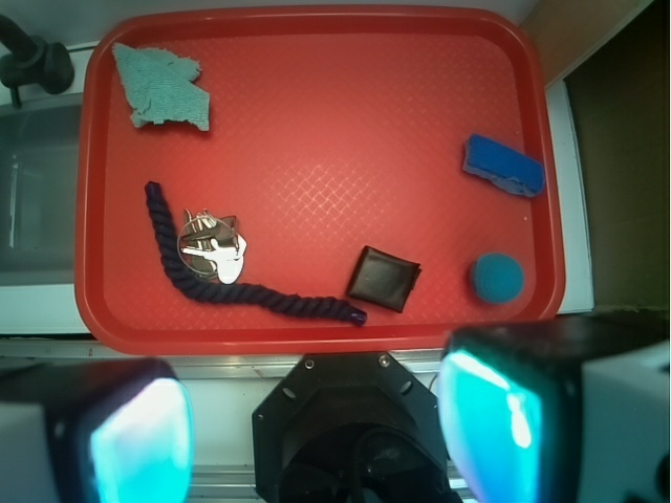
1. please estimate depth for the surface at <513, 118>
30.5 cm
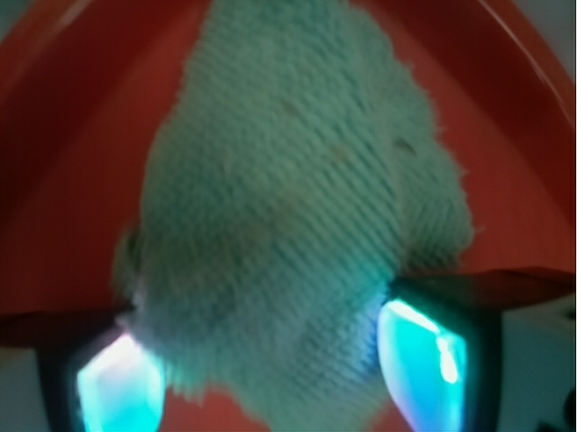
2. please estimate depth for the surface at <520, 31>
6.1 cm
